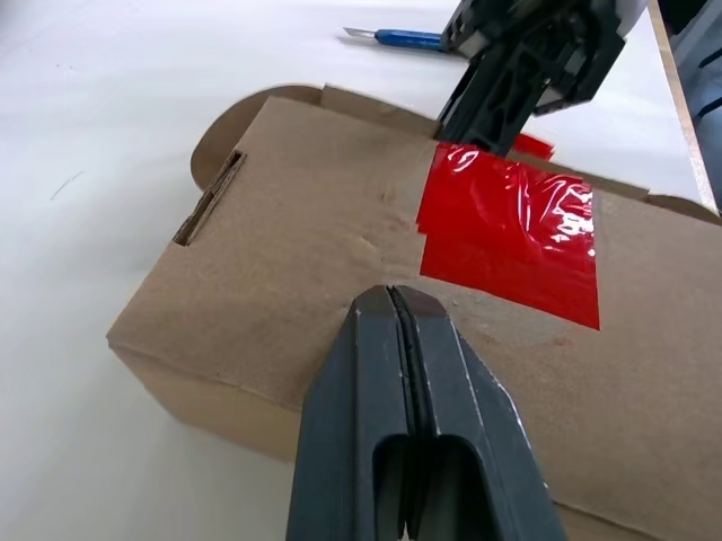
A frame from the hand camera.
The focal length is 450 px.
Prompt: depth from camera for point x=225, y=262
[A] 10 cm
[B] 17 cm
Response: A

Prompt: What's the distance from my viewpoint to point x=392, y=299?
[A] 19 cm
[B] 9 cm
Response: B

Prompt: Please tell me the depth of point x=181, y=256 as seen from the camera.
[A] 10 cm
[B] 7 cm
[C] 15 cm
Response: A

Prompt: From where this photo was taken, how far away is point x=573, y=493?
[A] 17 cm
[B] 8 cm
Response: B

